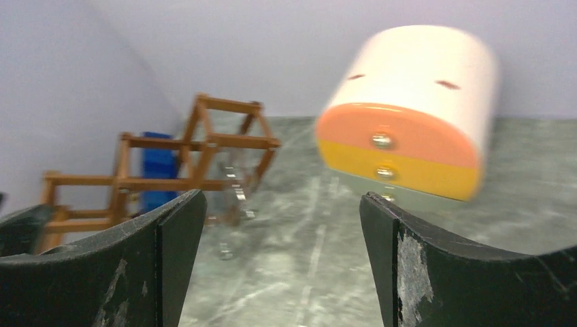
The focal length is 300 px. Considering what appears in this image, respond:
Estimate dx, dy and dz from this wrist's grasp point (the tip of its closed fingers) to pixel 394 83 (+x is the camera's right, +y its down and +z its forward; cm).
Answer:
(12.8, -11.4, 21.0)

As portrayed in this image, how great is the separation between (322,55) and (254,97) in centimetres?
23.1

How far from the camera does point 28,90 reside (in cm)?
56.7

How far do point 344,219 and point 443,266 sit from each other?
19.53 inches

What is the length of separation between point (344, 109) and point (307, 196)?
0.891 ft

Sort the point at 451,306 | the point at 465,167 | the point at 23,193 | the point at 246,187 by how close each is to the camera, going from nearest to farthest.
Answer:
the point at 451,306 → the point at 465,167 → the point at 246,187 → the point at 23,193

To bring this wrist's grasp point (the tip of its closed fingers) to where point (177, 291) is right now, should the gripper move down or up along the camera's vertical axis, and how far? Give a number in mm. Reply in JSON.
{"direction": "down", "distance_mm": 32}

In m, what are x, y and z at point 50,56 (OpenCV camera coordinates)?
(-0.496, -0.216, 0.596)

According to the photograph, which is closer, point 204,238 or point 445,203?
point 445,203

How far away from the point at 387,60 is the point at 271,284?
0.409 metres

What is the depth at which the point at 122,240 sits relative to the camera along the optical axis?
0.276 feet

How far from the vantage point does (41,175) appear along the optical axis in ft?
1.938

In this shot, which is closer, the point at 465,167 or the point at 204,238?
the point at 465,167

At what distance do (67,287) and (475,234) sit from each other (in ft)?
1.758

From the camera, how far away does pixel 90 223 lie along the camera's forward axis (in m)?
0.489

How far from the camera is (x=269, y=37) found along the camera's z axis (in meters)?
0.591

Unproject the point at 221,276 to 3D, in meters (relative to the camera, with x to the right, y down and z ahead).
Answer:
(-0.138, 0.218, 0.563)

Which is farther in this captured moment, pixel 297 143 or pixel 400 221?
pixel 297 143

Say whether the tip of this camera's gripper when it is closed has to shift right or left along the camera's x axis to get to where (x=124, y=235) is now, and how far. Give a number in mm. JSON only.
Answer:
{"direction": "left", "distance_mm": 46}

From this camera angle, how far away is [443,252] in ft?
0.229

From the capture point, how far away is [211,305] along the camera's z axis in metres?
0.535

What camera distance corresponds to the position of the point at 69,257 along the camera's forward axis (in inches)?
2.60

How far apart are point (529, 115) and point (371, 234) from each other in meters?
0.602

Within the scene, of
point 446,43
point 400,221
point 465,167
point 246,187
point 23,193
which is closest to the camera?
point 400,221

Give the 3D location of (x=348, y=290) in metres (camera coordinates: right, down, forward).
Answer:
(0.088, 0.208, 0.478)

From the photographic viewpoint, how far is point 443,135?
0.329 m

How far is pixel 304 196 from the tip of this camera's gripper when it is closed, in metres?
0.462
